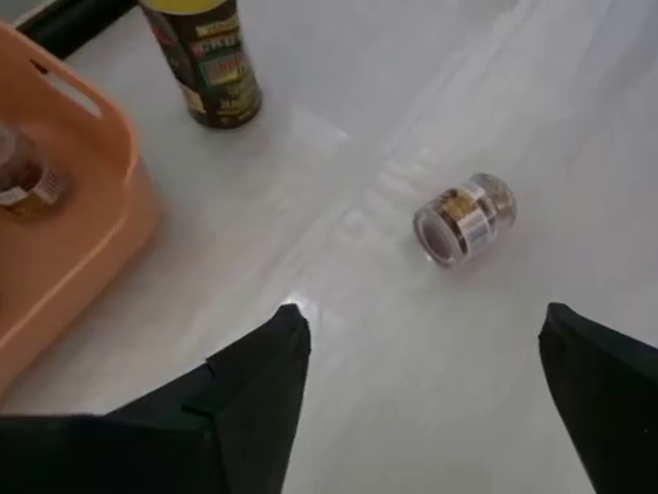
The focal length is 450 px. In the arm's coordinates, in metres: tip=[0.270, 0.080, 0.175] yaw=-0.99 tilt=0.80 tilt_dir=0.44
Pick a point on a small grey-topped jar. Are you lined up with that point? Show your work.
Small grey-topped jar: at (465, 217)
Going straight down, the gripper lands at: (362, 404)
Offset right in the picture ≈ 0.051 m
Offset up in the picture ≈ 0.094 m
Picture right, in the arm's axes = (cos(yaw), sin(yaw)) = (cos(-0.99), sin(-0.99)) = (0.549, -0.836)
Picture up, in the arm's axes = (-sin(yaw), cos(yaw)) = (0.836, 0.549)
Move = offset right × picture right + offset up × picture up = 0.051 × (0.549, -0.836) + 0.094 × (0.836, 0.549) = (0.107, 0.009) m
Goal = tip + move = (0.270, 0.080) + (0.107, 0.009) = (0.377, 0.089) m
Length of the move = √(0.107² + 0.009²) = 0.107 m
Lined up (within 0.02 m)? 0.107 ≥ 0.02, so no
